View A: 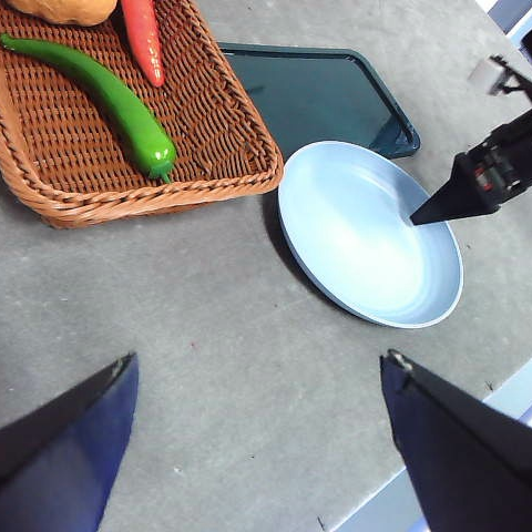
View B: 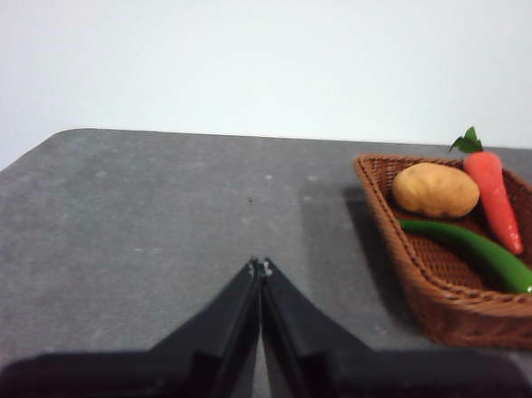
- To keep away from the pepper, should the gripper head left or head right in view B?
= left
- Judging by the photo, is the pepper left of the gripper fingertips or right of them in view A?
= left
